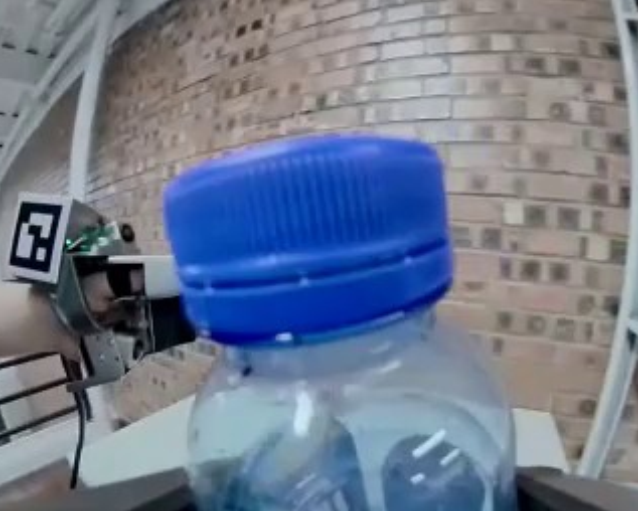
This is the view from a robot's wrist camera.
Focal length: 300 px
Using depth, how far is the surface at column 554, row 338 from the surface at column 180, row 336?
0.708 metres
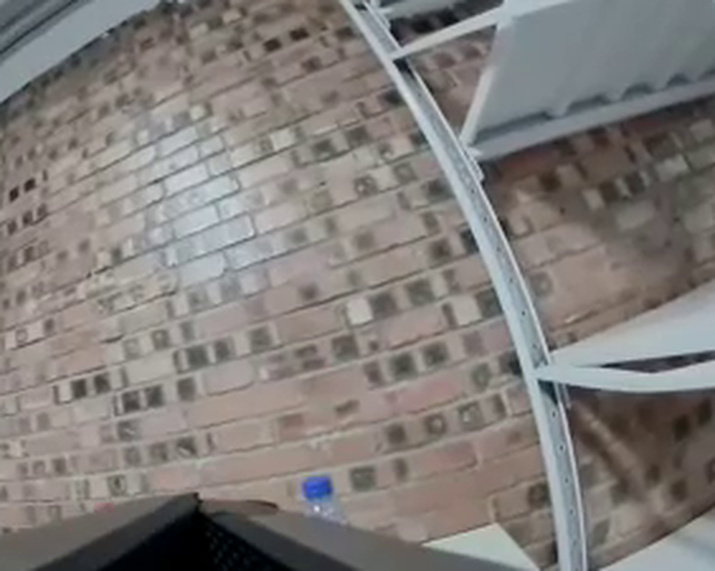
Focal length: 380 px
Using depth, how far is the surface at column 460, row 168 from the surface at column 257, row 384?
0.577 metres
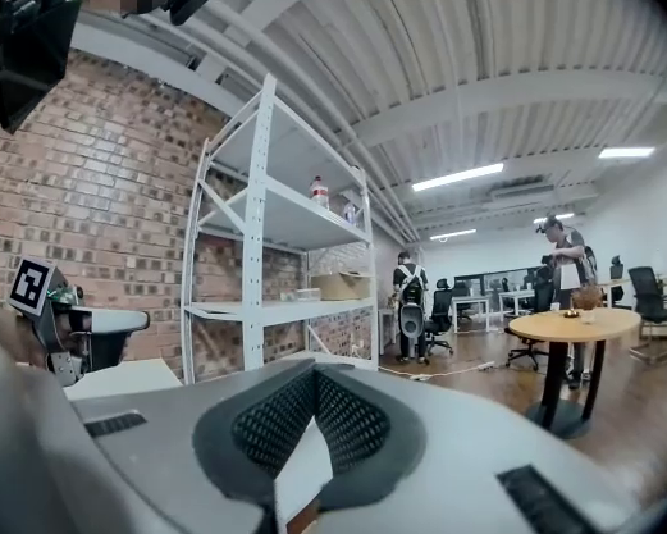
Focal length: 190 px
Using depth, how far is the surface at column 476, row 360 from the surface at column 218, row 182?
3.366 metres
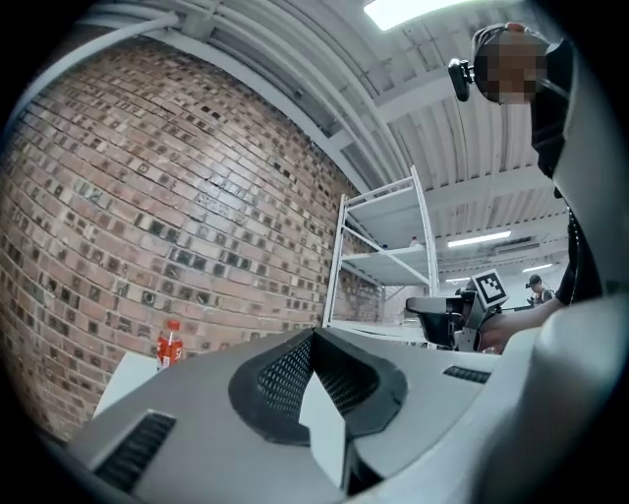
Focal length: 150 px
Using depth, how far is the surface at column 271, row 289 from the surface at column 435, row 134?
2.335 metres
